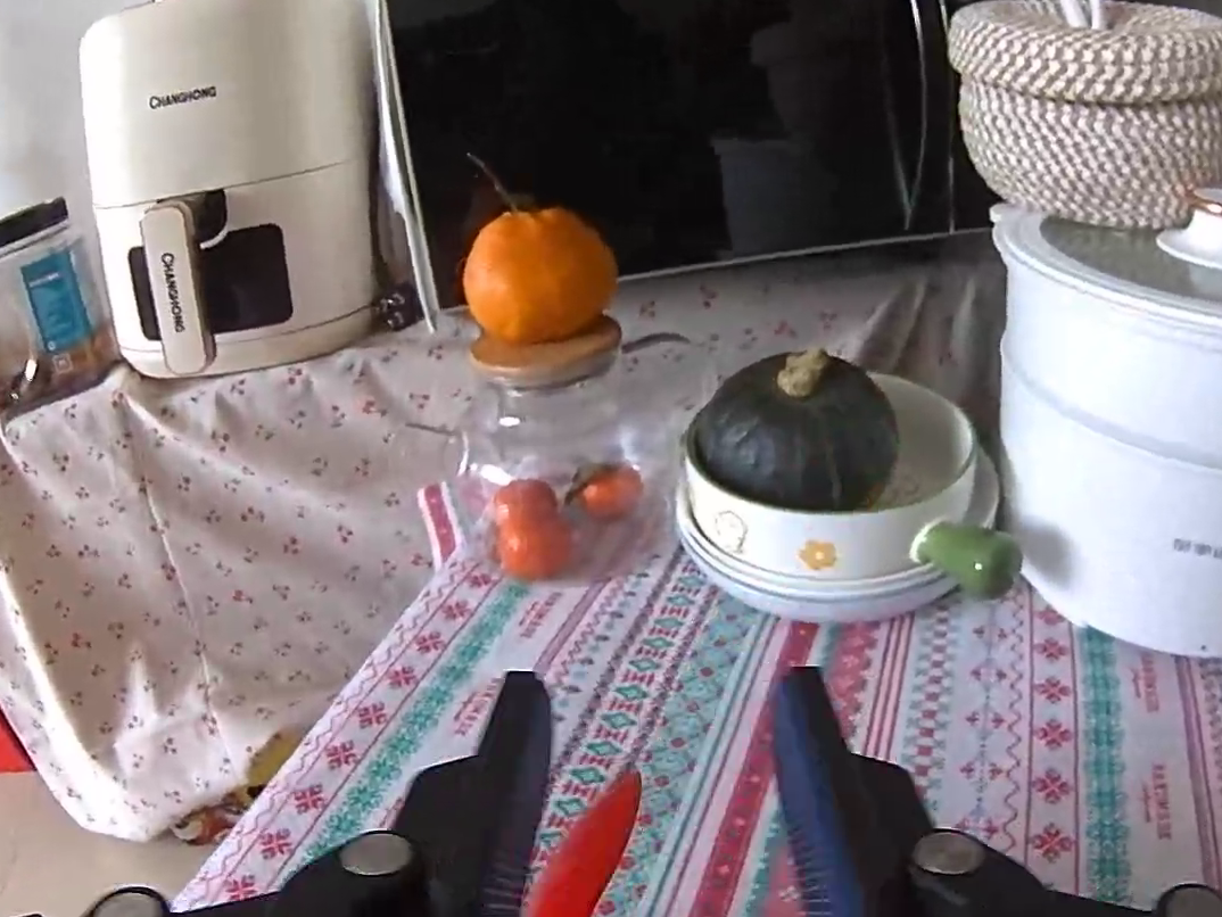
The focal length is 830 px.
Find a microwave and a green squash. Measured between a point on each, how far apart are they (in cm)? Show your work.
Microwave: at (726, 76), depth ≈ 51.4 cm
Green squash: at (802, 431), depth ≈ 39.5 cm
Offset across the image ≈ 24.6 cm
Depth offset = 51.4 - 39.5 = 11.9 cm
Straight-line distance = √(offset across the image² + depth offset²) = √(24.6² + 11.9²) = 27.3 cm
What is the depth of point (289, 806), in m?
0.33
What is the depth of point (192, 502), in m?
0.59
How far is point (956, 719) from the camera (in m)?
0.35
